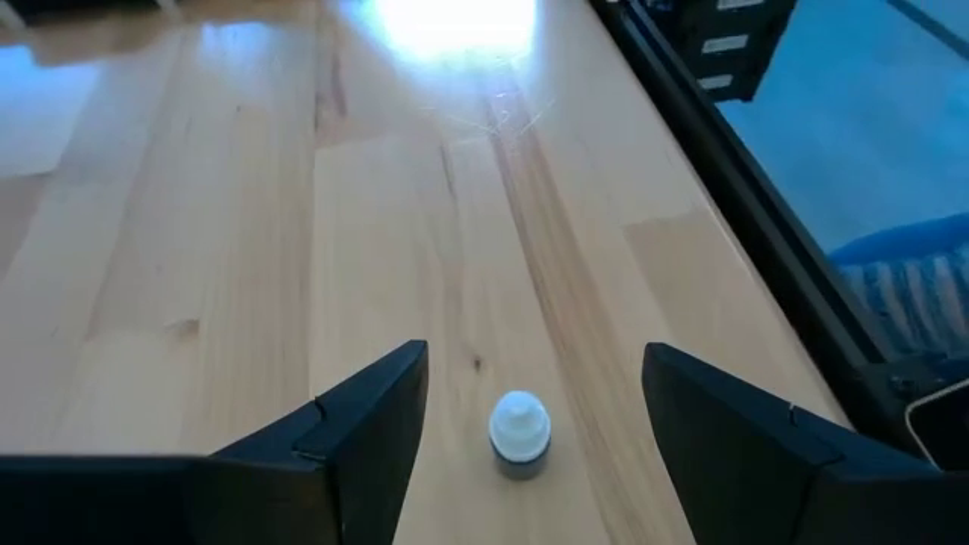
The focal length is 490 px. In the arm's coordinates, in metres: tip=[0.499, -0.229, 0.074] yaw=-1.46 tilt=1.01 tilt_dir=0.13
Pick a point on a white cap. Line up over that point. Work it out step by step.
White cap: pixel (520, 424)
Spot straight below the gripper: (530, 414)
Error right in the picture: about -0.002 m
Error up in the picture: about -0.002 m
Picture right, in the arm's axes = (cos(yaw), sin(yaw)) = (cos(-1.46), sin(-1.46)) = (0.111, -0.994)
Picture up, in the arm's axes = (-sin(yaw), cos(yaw)) = (0.994, 0.111)
Move = error right * picture right + error up * picture up = -0.002 * (0.111, -0.994) + (-0.002) * (0.994, 0.111) = (-0.002, 0.002) m
Goal = tip + move = (0.499, -0.229) + (-0.002, 0.002) = (0.497, -0.227) m
Distance to move = sqrt((-0.002)^2 + 0.002^2) = 0.003 m
Already lined up (within 0.02 m)? 0.003 < 0.02, so yes
